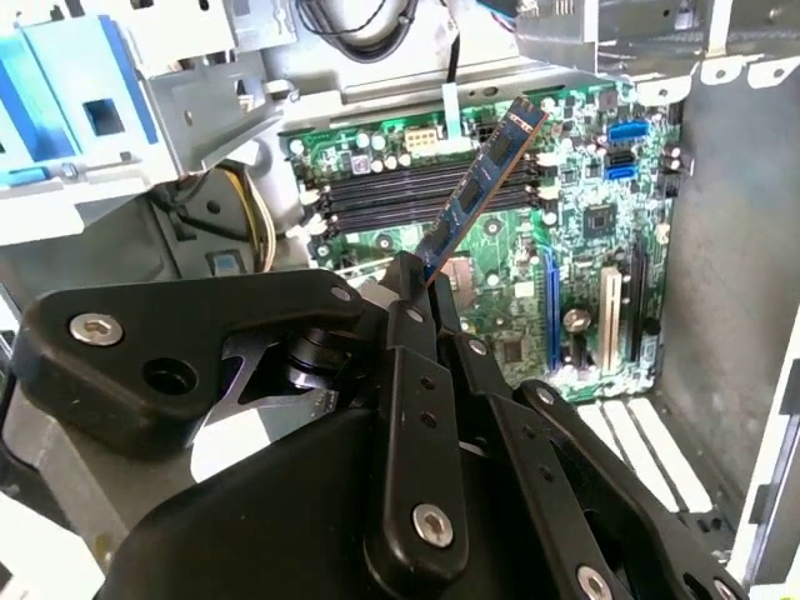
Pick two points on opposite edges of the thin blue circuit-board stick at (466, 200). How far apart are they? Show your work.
Real size ~ 5.5 cm
Endpoints: (424, 261), (534, 105)
Apparent size = sqrt((534 - 424)**2 + (261 - 105)**2) = 191 px
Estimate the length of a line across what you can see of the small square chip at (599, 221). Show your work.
Real size ~ 2.1 cm
Endpoints: (584, 221), (615, 221)
Apparent size = 615 - 584 = 31 px
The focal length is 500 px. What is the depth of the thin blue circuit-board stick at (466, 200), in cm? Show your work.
Depth = focal length * real size / apparent size = 500 * 5.5 / 191 = 14.4 cm
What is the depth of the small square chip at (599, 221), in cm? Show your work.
Depth = focal length * real size / apparent size = 500 * 2.1 / 31 = 33.9 cm
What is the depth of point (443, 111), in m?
0.299
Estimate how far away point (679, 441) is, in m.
0.358
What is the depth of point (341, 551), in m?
0.062
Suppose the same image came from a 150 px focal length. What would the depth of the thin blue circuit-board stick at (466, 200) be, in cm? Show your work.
Depth = focal length * real size / apparent size = 150 * 5.5 / 191 = 4.3 cm
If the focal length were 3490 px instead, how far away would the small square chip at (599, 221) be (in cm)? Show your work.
Depth = focal length * real size / apparent size = 3490 * 2.1 / 31 = 236.4 cm
